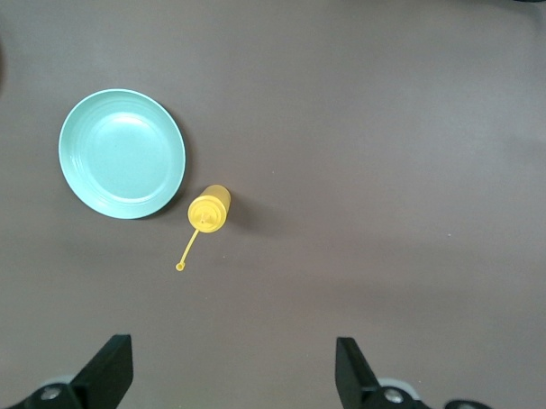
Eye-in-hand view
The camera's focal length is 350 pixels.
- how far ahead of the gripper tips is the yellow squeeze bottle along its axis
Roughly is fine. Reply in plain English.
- Roughly 11 inches ahead of the tips.
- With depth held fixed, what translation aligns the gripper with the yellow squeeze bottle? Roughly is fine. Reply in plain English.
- 2 inches to the left and 2 inches up to line up with the yellow squeeze bottle.
